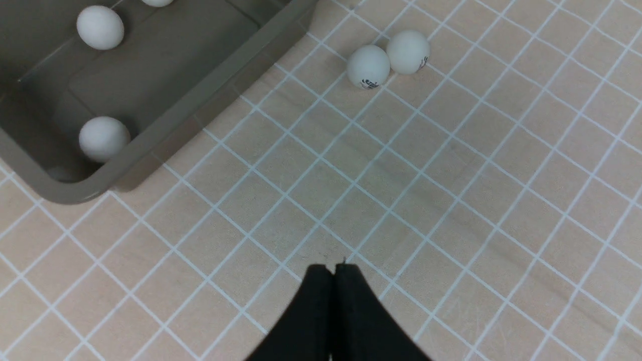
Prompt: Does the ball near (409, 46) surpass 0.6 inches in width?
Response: Yes.

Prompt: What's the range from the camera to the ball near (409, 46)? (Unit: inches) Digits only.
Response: 15.6

